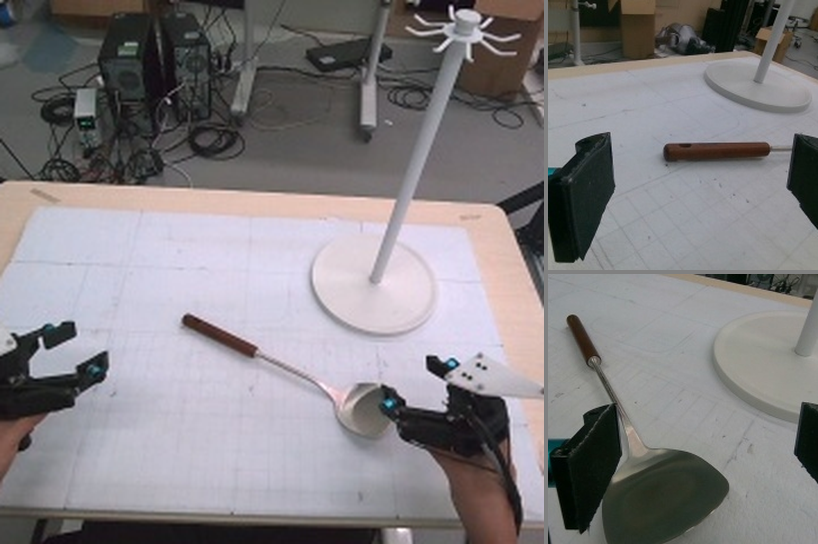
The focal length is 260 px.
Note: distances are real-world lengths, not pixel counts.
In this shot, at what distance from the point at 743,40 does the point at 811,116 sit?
132.80 inches

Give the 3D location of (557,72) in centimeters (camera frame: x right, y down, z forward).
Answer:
(-20.5, -10.2, 41.3)

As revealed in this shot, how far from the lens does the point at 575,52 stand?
1.906 meters

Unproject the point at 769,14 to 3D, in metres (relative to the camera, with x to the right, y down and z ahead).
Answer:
(1.134, -1.589, 3.403)

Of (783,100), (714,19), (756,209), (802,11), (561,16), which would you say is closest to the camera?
(756,209)

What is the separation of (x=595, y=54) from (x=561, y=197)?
8.101ft

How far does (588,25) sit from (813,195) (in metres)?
2.744

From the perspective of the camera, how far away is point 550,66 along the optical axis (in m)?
1.923

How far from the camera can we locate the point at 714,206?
0.776 feet

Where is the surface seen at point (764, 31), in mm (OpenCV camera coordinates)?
(903, -1155, 2869)

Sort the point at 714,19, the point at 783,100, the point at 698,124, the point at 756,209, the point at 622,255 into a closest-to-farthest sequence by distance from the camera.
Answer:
the point at 622,255 → the point at 756,209 → the point at 698,124 → the point at 783,100 → the point at 714,19

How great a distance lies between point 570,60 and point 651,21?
2.438 feet

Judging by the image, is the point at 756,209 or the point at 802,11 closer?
the point at 756,209

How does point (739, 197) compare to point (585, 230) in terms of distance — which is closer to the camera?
point (585, 230)

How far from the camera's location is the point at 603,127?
1.010 ft

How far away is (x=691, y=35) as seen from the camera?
8.332 feet

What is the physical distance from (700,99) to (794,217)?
0.775 ft

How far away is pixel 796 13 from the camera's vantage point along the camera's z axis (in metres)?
4.382

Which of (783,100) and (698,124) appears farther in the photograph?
(783,100)

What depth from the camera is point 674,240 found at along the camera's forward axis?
201 mm

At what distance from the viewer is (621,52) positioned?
7.992 feet

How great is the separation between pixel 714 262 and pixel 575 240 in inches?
5.88

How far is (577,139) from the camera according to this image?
281 mm
